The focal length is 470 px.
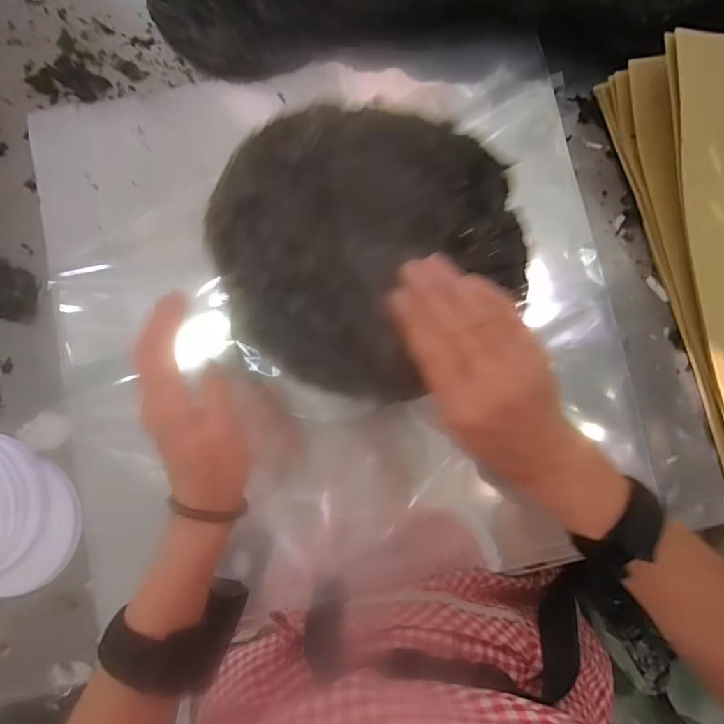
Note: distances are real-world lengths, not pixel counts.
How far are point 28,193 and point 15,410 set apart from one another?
8.01 inches

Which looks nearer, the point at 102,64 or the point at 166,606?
the point at 166,606

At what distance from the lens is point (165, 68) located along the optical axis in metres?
0.450

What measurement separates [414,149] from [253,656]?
15.81 inches

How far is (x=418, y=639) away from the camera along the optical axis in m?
0.343

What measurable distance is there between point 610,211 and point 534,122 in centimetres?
11.3

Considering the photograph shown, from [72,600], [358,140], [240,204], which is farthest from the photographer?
[72,600]

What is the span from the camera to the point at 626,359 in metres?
0.427

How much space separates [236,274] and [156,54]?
13.50 inches

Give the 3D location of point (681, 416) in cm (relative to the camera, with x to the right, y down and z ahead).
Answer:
(29.8, 5.0, 43.9)

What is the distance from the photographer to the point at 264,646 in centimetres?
38.5

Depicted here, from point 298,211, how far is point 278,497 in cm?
31.1

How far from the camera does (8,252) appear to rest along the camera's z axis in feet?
1.413

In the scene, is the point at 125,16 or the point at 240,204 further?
the point at 125,16

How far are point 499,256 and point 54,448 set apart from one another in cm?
41.4

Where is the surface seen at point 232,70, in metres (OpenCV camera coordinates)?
(-0.124, -0.281, 0.443)

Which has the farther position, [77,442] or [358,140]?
[77,442]

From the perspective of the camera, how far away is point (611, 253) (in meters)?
0.438

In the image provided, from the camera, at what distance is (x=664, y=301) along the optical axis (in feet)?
1.446

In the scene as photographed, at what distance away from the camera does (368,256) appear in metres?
0.278

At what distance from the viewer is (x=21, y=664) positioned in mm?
418

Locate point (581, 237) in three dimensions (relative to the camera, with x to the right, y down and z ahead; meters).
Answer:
(0.207, -0.118, 0.439)

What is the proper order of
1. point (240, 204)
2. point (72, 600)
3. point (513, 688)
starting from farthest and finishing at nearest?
1. point (72, 600)
2. point (513, 688)
3. point (240, 204)
